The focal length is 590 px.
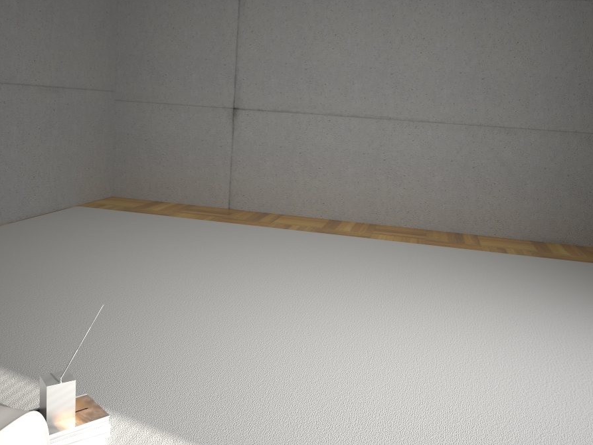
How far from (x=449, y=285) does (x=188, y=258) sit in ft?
6.17

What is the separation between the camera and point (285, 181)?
6.23 meters

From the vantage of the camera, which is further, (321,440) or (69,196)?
(69,196)

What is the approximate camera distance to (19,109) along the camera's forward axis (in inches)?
199

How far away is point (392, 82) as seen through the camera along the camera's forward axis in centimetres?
580

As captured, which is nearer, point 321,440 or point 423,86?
point 321,440

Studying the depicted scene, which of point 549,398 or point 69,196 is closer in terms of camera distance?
point 549,398

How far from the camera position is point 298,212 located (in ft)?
20.5

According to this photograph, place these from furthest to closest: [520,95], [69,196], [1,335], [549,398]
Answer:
[69,196] > [520,95] > [1,335] > [549,398]

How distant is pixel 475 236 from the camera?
19.0ft

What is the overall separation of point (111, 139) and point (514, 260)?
14.5 ft

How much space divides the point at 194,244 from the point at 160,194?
1.99 meters

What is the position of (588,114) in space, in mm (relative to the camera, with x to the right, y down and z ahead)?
(2762, -1019, 5446)

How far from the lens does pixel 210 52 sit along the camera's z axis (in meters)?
6.16

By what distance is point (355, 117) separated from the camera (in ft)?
19.5

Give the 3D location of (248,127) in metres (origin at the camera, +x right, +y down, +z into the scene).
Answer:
(-0.52, -1.02, 6.22)

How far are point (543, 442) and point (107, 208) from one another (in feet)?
15.9

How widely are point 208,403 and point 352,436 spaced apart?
569 millimetres

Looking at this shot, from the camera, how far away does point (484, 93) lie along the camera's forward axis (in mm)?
5620

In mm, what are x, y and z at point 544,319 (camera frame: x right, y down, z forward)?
(1480, 575, 3526)

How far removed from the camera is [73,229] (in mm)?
5019

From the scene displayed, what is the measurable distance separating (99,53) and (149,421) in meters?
4.90

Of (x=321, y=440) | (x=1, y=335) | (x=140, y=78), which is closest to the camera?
(x=321, y=440)
